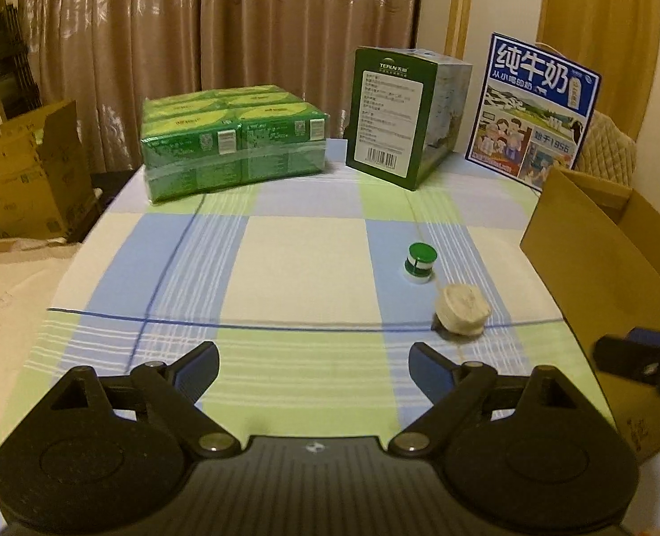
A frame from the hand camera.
foreground pick, the surface at x=191, y=302 vs the surface at x=95, y=166 - The surface at x=191, y=302
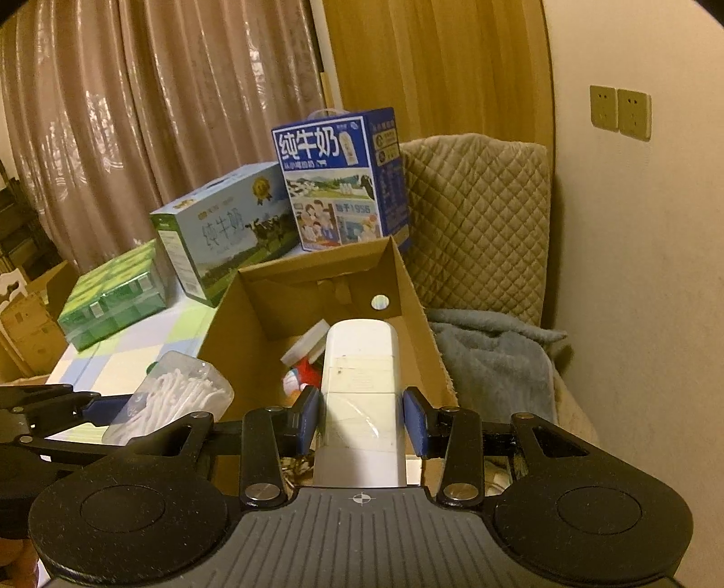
foreground pick, the surface at x=533, y=387 vs the surface at x=78, y=234 - The surface at x=533, y=387
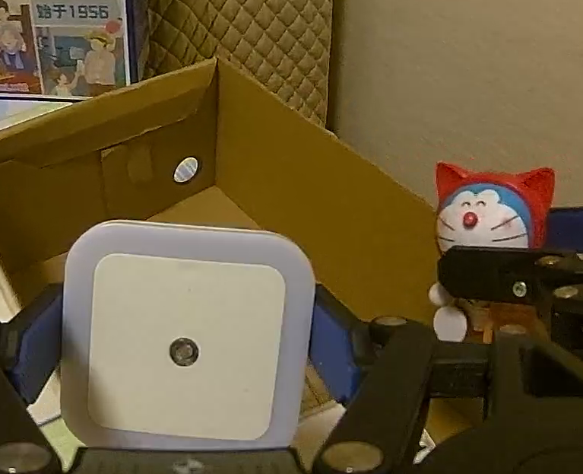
foreground pick, the surface at x=340, y=108 vs the surface at x=495, y=207 - The surface at x=495, y=207
